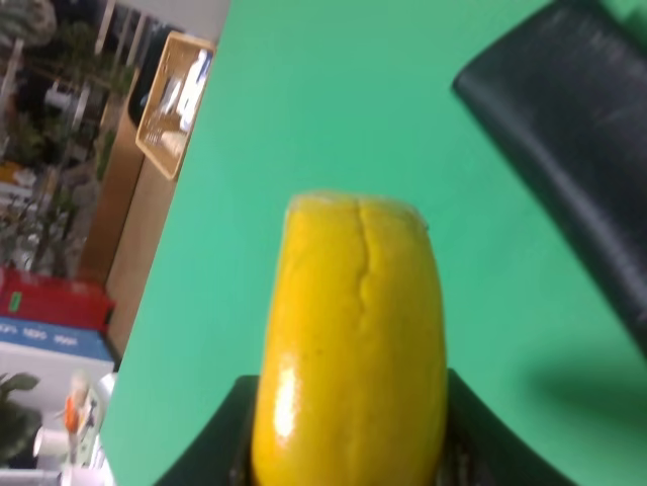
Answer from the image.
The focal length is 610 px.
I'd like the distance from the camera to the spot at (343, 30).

Somewhere near 46.7 cm.

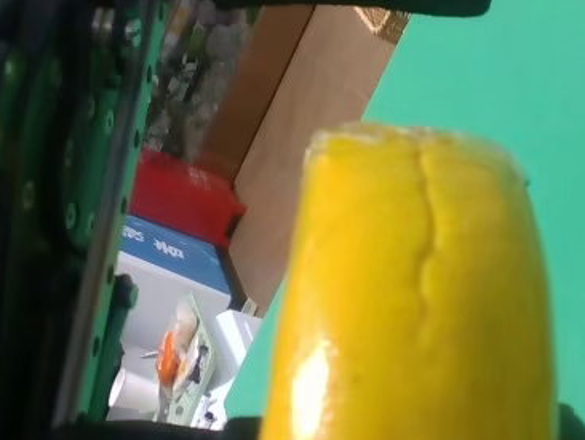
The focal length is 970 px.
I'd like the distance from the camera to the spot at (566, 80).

Somewhere near 46.7 cm.

